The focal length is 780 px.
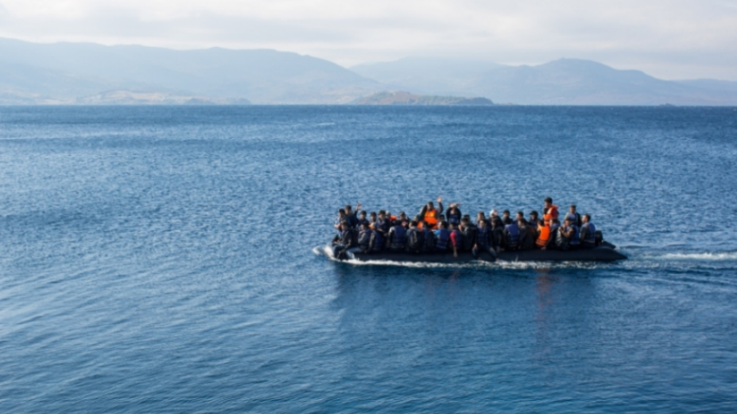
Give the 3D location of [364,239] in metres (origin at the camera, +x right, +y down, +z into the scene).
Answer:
(-0.20, 1.56, 37.20)

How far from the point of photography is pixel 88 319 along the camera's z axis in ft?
91.5

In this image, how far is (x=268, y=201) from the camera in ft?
186

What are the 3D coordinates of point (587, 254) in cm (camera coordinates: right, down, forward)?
(1006, 219, 3618)

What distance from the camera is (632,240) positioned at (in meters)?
41.8

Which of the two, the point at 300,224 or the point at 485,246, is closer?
the point at 485,246

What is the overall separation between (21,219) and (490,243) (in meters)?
29.8

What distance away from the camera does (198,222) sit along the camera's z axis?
47979 millimetres

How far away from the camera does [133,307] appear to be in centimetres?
2935

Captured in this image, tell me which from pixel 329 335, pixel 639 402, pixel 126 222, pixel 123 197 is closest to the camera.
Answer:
pixel 639 402

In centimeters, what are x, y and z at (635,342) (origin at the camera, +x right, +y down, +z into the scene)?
(872, 444, 2586)

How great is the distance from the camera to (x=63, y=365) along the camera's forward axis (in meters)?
23.7

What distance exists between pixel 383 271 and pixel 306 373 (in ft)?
41.7

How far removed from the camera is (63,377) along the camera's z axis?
2281cm

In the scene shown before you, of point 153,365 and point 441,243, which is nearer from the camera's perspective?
point 153,365

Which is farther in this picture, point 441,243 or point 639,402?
point 441,243

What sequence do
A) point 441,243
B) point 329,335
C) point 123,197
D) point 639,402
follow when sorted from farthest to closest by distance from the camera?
point 123,197 > point 441,243 > point 329,335 > point 639,402

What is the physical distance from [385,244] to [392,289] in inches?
195

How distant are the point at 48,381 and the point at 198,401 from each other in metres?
4.90

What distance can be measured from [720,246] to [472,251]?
43.5 ft

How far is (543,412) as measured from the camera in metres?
20.7

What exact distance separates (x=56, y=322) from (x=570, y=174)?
185ft

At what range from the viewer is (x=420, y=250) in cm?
3683
